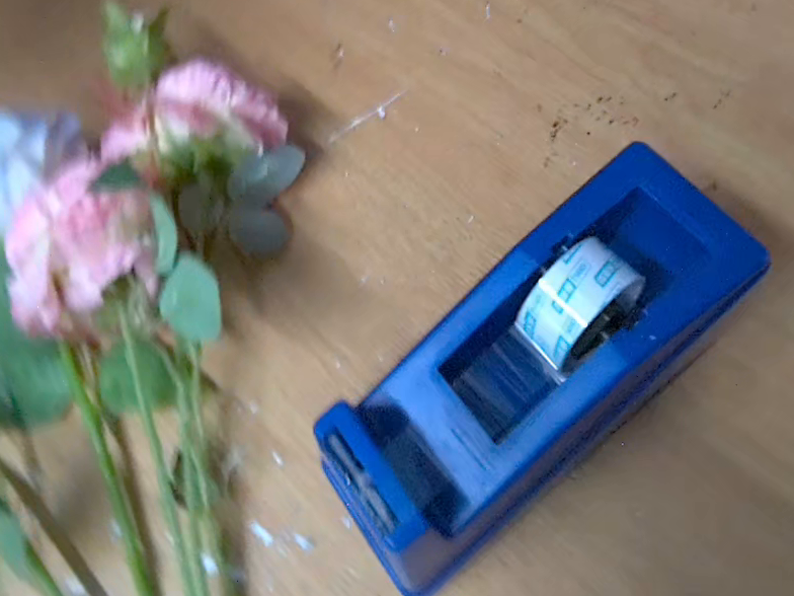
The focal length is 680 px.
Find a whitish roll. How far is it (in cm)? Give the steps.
Location: (575, 289)
Endpoints: (532, 351), (623, 260)
Apparent size = √((623 - 532)² + (351 - 260)²) = 129 px
Actual size ≈ 3.7 cm
Distance = focal length · actual size / apparent size = 680 · 3.7 / 129 = 19.5 cm
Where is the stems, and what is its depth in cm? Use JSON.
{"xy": [125, 502], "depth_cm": 26.8}
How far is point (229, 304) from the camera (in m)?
0.300
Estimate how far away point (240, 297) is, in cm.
30.0
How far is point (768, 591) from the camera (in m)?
0.227
